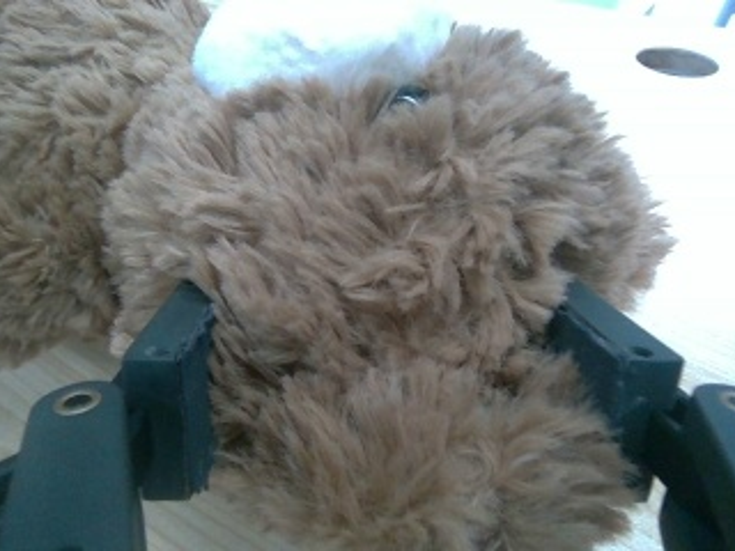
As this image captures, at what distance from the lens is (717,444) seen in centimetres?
6.0

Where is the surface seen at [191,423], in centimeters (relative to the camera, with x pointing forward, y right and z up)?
(7.2, -2.6, -2.2)

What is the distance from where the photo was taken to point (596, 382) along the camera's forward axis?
7.5cm

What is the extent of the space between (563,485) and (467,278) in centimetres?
3.2

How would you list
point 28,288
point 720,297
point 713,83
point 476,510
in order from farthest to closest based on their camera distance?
point 713,83
point 720,297
point 28,288
point 476,510

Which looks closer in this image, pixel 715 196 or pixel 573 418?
pixel 573 418

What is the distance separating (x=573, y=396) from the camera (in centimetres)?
7.5

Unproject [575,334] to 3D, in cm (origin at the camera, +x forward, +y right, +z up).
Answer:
(7.7, 3.1, -0.9)

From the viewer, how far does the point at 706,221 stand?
230mm

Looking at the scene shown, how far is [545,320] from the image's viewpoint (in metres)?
0.079

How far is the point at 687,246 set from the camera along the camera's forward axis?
21.8 centimetres

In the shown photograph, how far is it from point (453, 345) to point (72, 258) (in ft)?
0.299

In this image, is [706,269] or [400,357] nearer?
[400,357]

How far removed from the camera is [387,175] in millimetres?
81

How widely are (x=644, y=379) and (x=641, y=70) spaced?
0.347 metres

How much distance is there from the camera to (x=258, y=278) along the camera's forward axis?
0.252 ft
